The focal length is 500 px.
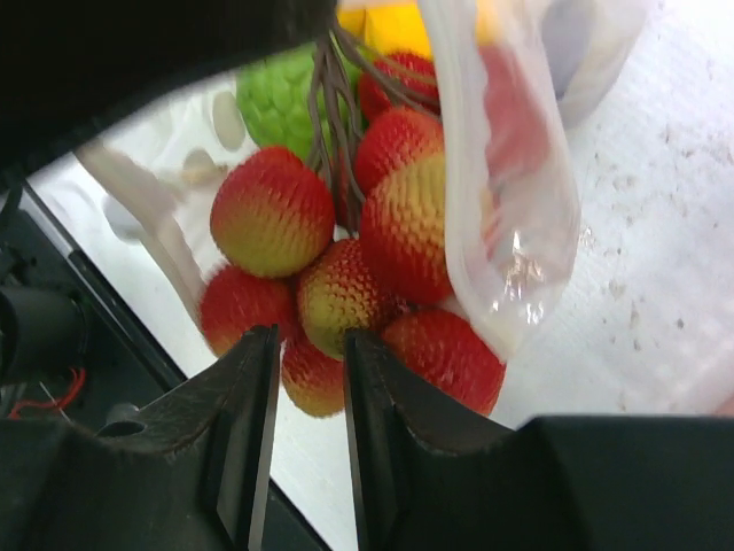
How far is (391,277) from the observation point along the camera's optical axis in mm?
140

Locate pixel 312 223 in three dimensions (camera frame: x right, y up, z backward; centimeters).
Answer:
(-1.7, 1.6, -14.9)

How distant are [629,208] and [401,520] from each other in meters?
0.251

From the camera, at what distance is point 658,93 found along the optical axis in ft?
0.886

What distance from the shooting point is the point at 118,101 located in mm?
62

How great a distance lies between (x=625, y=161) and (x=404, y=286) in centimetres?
19.2

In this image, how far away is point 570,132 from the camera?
0.909 feet

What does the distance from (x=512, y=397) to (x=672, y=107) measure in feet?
0.562

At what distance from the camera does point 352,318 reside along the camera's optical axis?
14.4cm

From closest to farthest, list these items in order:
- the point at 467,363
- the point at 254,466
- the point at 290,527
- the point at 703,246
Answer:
the point at 254,466 < the point at 467,363 < the point at 703,246 < the point at 290,527

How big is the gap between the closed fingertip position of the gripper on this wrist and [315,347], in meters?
0.008

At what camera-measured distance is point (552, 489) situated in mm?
33

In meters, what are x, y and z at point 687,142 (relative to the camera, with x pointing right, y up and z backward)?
(0.162, 0.067, -0.266)

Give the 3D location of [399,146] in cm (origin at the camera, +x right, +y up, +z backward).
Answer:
(0.9, 3.8, -14.9)

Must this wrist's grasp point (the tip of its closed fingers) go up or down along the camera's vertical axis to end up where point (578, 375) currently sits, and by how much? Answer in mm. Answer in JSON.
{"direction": "down", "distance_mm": 34}

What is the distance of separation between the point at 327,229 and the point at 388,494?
9.3cm

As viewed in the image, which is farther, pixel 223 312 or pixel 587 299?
pixel 587 299

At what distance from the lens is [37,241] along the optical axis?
342 millimetres

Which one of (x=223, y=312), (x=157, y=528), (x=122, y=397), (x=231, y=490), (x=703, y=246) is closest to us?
(x=157, y=528)

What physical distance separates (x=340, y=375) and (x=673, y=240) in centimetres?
20.1

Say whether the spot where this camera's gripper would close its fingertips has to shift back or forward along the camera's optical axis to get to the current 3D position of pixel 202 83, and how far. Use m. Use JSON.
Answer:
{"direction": "back", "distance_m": 0.080}

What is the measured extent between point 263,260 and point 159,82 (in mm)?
89

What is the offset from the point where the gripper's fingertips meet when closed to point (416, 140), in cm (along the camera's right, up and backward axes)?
(3.2, 5.8, 0.0)

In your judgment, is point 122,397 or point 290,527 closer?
point 290,527

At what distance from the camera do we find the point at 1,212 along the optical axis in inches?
13.85

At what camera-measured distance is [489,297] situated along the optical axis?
0.136 meters

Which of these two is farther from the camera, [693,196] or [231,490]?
[693,196]
